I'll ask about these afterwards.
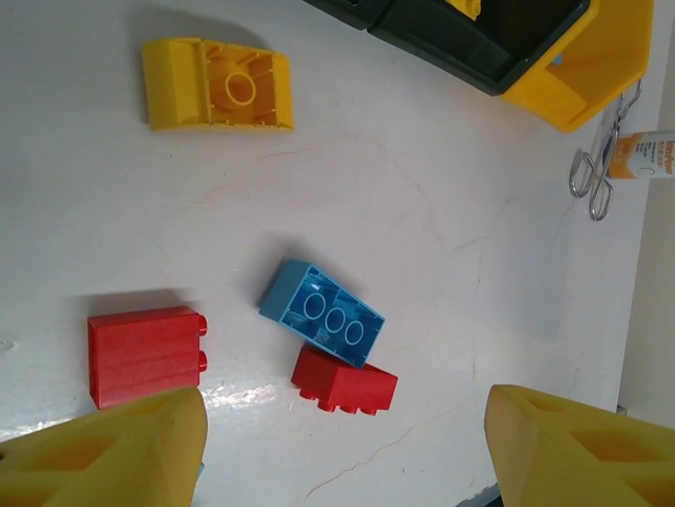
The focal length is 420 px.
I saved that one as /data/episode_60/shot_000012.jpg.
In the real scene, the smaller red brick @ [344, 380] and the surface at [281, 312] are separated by 5.0 centimeters, point to point.
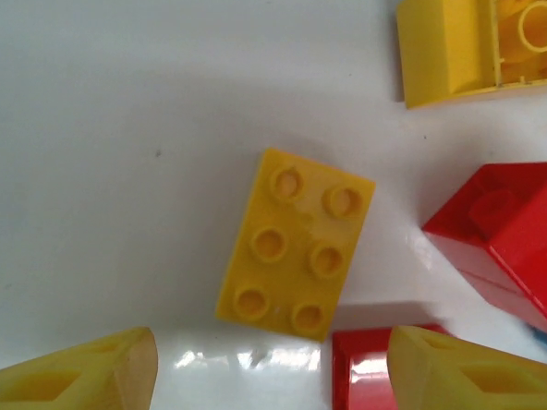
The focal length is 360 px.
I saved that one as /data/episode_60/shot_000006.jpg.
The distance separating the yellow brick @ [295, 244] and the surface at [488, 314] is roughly 8.3 centimeters.
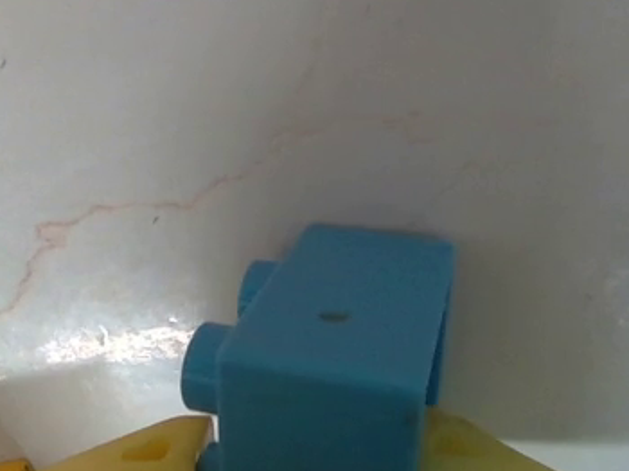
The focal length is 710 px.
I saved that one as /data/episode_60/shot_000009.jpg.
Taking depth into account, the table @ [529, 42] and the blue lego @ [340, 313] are 3.7 centimeters apart.
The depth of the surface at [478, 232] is 8.9 centimeters.
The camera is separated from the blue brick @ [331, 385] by 6.3 centimeters.
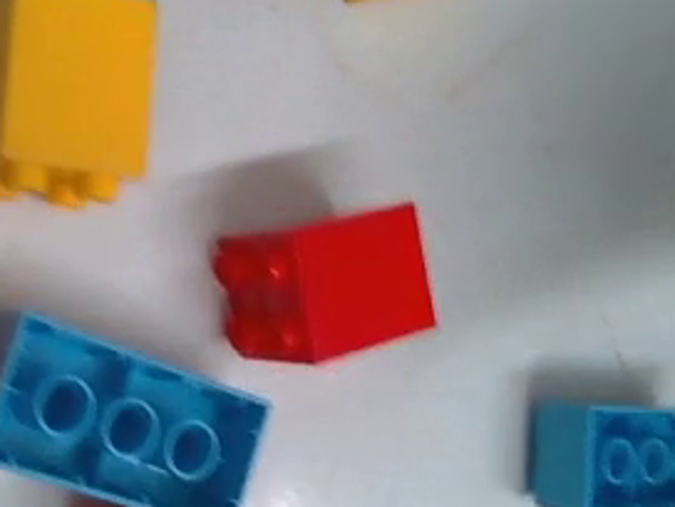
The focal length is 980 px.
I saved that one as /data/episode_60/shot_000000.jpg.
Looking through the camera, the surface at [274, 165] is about 25.6 centimeters away.
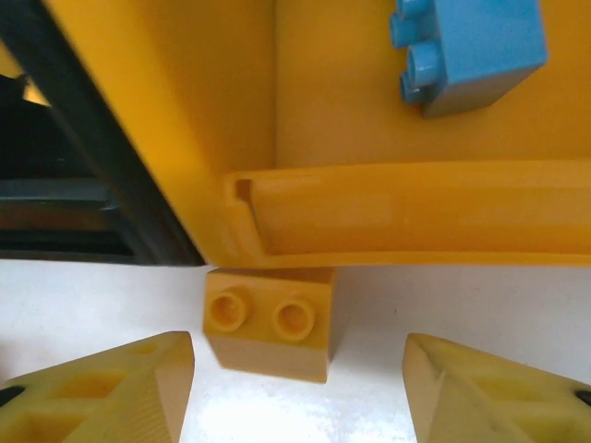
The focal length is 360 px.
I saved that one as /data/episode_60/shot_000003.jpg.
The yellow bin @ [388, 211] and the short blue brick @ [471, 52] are 3.7 centimeters apart.
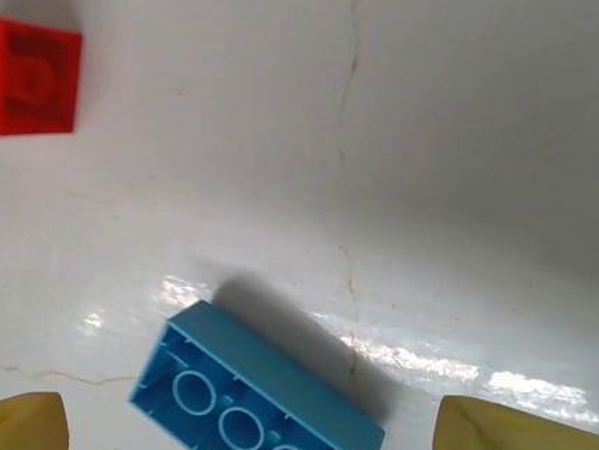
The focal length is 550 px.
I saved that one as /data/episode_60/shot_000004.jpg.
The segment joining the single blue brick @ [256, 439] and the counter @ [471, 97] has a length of 10.2 centimeters.
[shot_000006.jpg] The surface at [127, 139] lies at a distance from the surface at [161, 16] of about 3.8 centimeters.
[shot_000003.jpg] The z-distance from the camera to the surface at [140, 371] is 7.0 centimeters.
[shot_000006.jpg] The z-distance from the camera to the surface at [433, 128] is 12.1 centimeters.
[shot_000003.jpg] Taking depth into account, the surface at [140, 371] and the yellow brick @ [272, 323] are 3.0 centimeters apart.
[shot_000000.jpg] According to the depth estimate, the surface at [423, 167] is 28.8 centimeters from the camera.
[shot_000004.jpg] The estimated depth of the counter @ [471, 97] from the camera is 13.3 centimeters.
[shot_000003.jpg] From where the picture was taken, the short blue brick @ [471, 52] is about 7.2 centimeters away.
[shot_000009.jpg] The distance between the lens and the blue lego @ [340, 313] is 7.2 centimeters.
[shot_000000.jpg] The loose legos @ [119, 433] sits 20.7 centimeters from the camera.
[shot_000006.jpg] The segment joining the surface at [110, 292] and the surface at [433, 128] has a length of 11.6 centimeters.
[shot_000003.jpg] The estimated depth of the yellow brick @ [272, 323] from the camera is 8.5 centimeters.
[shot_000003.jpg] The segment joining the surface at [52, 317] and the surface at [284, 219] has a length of 11.0 centimeters.
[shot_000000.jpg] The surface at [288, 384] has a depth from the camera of 25.6 centimeters.
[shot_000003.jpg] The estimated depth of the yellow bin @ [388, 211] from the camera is 6.9 centimeters.
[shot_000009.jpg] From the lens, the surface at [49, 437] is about 11.4 centimeters away.
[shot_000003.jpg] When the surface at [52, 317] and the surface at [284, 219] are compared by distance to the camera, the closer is the surface at [284, 219].
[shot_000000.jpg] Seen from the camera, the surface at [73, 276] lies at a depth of 22.0 centimeters.
